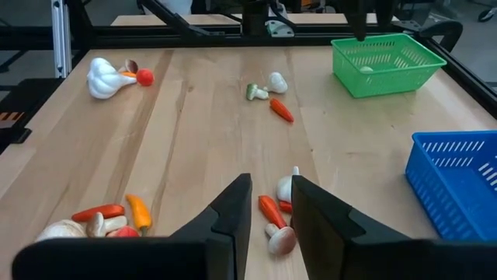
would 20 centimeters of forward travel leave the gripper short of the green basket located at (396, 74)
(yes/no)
Yes
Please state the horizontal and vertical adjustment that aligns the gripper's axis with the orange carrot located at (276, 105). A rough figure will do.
Right by 3 centimeters; down by 3 centimeters
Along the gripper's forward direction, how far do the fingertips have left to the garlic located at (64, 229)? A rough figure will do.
About 9 centimeters
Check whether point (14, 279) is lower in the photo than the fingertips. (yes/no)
Yes
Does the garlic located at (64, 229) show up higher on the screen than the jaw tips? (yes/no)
No
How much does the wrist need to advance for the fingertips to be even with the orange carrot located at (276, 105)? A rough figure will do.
About 29 centimeters
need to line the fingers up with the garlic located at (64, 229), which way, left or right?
Left
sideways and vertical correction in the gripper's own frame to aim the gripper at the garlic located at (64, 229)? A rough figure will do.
Left by 18 centimeters; down by 10 centimeters
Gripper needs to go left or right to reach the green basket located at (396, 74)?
Right
